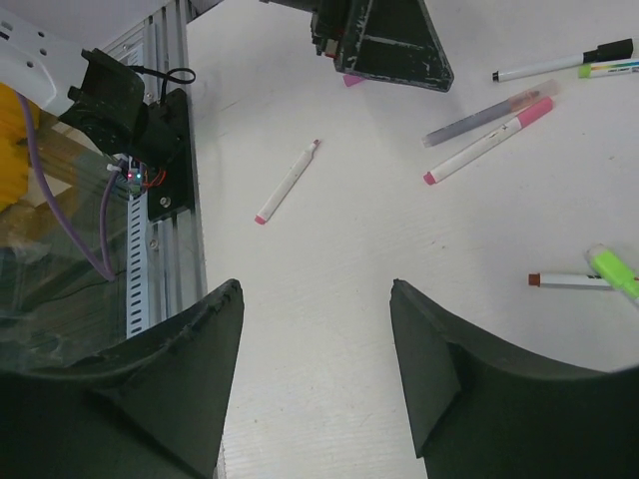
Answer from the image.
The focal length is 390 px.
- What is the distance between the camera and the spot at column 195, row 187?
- 19.4 inches
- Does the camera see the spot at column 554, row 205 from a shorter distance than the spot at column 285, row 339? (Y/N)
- Y
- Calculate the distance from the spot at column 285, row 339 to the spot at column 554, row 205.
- 10.4 inches
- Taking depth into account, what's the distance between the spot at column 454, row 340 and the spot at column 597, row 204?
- 11.2 inches
